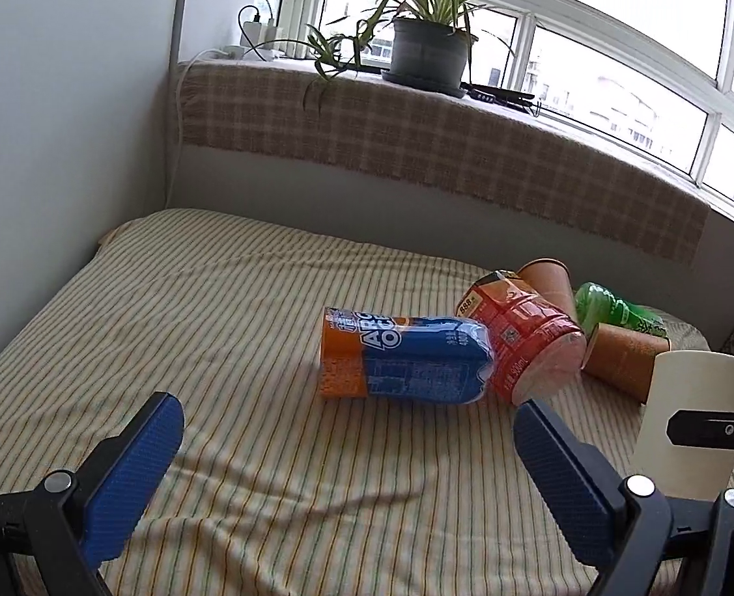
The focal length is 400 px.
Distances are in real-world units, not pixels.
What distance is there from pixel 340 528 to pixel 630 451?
0.852 feet

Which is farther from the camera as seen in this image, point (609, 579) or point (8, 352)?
point (8, 352)

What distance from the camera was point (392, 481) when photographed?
0.758 ft

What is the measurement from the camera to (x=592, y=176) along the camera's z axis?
1.701ft

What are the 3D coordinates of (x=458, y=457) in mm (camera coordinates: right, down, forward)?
(64, 110, 257)

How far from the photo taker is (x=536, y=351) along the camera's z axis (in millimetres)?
266

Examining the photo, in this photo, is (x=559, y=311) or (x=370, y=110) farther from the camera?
(x=370, y=110)

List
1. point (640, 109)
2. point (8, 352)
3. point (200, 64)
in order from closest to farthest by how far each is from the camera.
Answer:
point (8, 352) → point (200, 64) → point (640, 109)

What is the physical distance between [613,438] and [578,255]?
0.373 meters

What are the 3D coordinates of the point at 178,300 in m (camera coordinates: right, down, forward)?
(-0.170, 0.003, 0.336)

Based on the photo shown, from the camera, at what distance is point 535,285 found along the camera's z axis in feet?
1.264

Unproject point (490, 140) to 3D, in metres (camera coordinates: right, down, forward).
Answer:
(0.174, -0.218, 0.513)

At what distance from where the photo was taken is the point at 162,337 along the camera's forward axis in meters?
0.289

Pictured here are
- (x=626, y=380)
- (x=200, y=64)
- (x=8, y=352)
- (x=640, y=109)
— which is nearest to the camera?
(x=8, y=352)

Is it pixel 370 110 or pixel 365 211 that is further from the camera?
pixel 365 211

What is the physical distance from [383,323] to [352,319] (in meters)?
0.021

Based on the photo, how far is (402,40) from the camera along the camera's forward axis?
54.6 centimetres

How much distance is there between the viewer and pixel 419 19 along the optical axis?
0.507 metres

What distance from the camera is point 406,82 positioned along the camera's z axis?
562 mm

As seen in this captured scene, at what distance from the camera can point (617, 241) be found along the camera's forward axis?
0.565 metres

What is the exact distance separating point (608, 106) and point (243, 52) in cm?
121.5

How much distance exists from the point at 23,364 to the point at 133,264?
0.167 meters

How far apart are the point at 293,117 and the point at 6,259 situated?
0.412m
